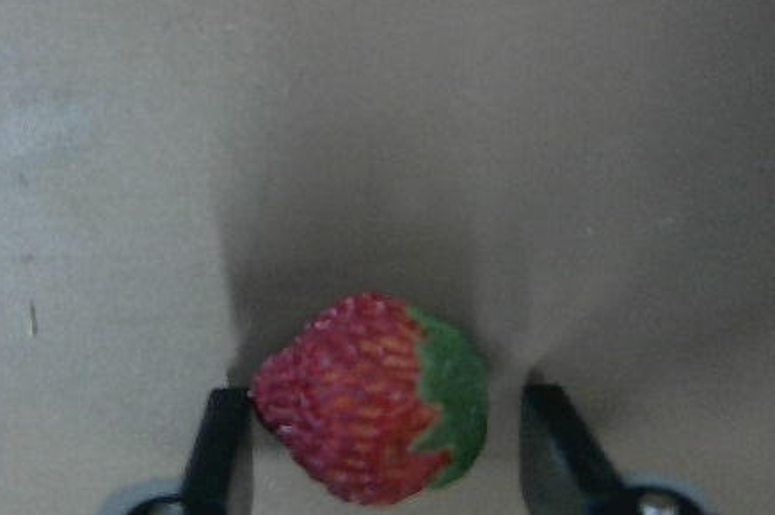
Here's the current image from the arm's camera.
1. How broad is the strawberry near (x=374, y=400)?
That'd be about 3.1 cm.
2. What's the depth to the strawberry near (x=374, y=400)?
12.1 cm.
